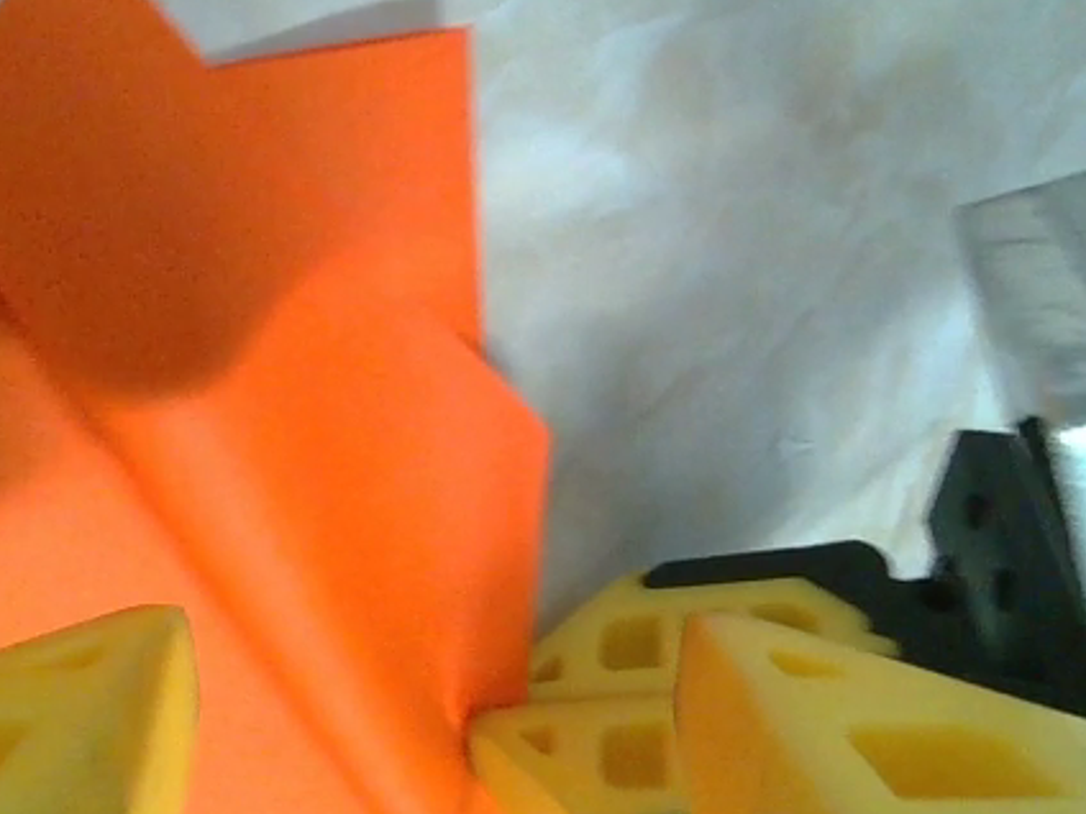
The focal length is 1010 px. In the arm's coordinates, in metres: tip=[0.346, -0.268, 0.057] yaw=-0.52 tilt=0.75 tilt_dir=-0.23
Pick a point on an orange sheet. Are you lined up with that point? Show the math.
Orange sheet: at (62, 349)
Spot straight below the gripper: (243, 528)
Gap right in the picture ≈ -0.018 m
Gap up in the picture ≈ 0.025 m
Picture right, in the arm's axes = (cos(yaw), sin(yaw)) = (cos(-0.52), sin(-0.52)) = (0.868, -0.497)
Picture up, in the arm's axes = (-sin(yaw), cos(yaw)) = (0.497, 0.868)
Move = gap right × picture right + gap up × picture up = -0.018 × (0.868, -0.497) + 0.025 × (0.497, 0.868) = (-0.003, 0.031) m
Target = tip + move = (0.346, -0.268) + (-0.003, 0.031) = (0.343, -0.237) m
Length of the move = √((-0.003)² + 0.031²) = 0.031 m
Lined up (within 0.02 m)? 0.031 ≥ 0.02, so no
